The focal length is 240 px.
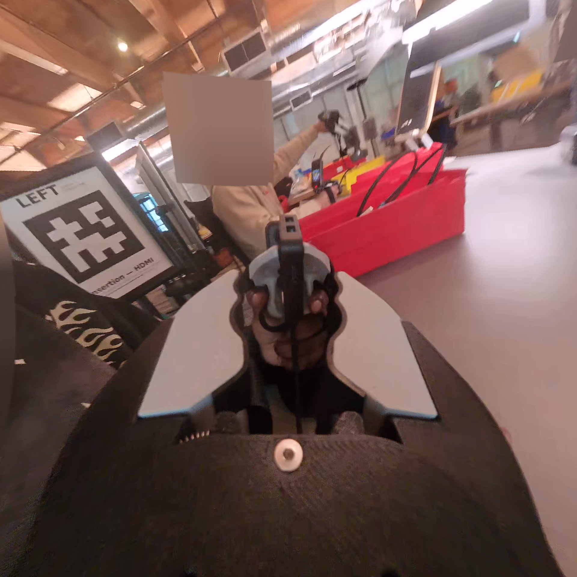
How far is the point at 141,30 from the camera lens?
10.931 ft

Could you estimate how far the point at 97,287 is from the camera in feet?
1.729

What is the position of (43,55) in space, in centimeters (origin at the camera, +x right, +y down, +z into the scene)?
(-264.9, -252.5, 262.0)

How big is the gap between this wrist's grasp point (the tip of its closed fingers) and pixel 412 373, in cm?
8.8

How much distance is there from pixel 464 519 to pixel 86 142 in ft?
18.932

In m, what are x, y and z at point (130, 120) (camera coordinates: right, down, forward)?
(-2.603, -2.761, 3.990)

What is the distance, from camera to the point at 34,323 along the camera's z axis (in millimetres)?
243

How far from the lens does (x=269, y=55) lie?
3.664 m

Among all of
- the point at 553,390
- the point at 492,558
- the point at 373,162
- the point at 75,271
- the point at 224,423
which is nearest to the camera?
the point at 492,558

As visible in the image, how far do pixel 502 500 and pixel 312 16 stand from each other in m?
5.313

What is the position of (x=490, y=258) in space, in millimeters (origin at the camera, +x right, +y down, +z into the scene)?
(271, -40, 325)

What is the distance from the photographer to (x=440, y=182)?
1.188 ft

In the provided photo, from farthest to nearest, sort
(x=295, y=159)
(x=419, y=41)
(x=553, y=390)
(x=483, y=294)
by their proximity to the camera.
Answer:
1. (x=295, y=159)
2. (x=419, y=41)
3. (x=483, y=294)
4. (x=553, y=390)

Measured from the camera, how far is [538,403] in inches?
6.64

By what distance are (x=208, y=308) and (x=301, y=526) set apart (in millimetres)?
73

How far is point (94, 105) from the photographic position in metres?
3.878

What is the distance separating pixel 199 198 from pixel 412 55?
2.142 metres

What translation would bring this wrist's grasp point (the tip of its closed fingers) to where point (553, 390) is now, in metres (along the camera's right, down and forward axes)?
(0.187, 0.080, 0.026)

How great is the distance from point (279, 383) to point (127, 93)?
562.3cm

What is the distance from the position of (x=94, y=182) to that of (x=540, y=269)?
0.779 metres

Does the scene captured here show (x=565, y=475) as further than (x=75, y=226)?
No

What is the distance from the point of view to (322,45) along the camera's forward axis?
476.2 cm

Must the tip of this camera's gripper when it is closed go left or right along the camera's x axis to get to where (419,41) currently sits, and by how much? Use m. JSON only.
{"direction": "right", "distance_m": 0.330}

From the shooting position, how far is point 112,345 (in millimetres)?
305

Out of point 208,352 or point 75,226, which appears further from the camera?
point 75,226

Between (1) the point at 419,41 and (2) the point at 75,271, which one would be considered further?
(1) the point at 419,41

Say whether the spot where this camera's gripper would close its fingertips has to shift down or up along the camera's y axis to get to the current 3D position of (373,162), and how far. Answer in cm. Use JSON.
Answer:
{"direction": "up", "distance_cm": 68.6}
